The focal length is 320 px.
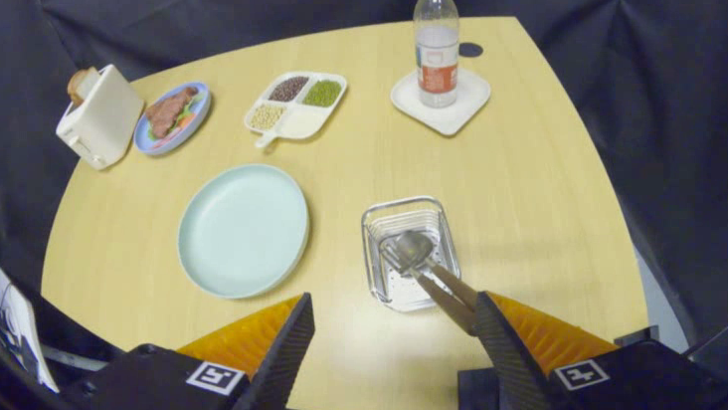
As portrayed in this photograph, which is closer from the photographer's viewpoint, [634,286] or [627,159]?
[634,286]

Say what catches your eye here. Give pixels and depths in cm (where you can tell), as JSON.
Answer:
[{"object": "wire cutlery holder", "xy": [395, 291]}, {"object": "wooden table", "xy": [533, 196], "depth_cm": 35.9}, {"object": "plate", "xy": [243, 229], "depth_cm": 41.8}]

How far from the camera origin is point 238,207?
437 millimetres

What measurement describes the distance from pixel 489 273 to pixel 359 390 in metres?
0.208

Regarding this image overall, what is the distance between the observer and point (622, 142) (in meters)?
0.691

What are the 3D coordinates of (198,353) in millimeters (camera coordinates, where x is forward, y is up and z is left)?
(88, -61, 58)

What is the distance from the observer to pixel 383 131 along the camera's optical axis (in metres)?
0.462

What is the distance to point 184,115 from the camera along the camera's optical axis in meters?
0.570

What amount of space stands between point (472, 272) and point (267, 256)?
0.808 feet

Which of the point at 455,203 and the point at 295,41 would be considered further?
the point at 295,41

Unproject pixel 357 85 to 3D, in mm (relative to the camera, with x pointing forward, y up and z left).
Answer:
(531, 241, 15)

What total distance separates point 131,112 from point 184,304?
534mm

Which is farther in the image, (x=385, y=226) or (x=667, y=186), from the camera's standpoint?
(x=667, y=186)

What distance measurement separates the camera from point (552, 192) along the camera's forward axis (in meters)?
0.355

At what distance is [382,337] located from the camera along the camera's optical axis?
318mm

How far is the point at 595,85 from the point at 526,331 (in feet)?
3.275

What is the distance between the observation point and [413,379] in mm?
287

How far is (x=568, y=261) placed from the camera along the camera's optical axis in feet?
1.013
